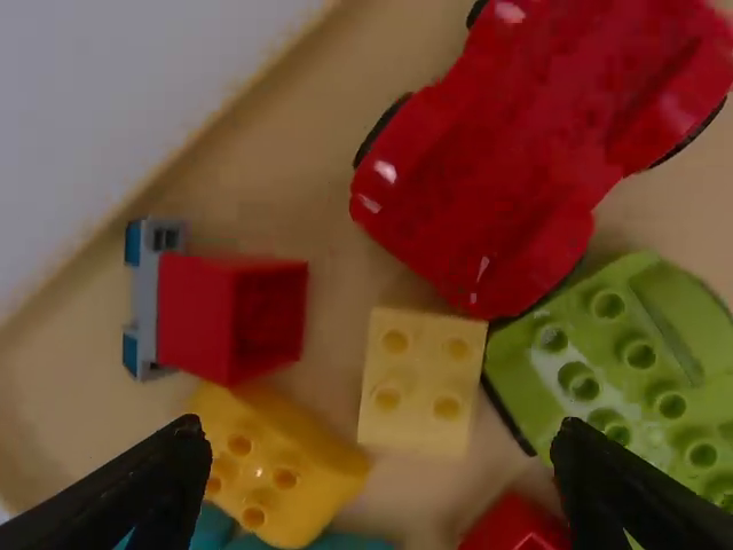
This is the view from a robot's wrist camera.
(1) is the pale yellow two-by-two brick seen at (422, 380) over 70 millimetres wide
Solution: no
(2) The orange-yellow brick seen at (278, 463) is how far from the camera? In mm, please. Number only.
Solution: 134
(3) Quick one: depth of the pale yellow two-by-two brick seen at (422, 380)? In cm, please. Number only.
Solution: 13
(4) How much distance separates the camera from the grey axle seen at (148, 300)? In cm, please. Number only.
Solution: 13
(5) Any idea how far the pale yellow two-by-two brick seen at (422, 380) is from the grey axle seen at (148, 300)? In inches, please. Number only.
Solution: 3
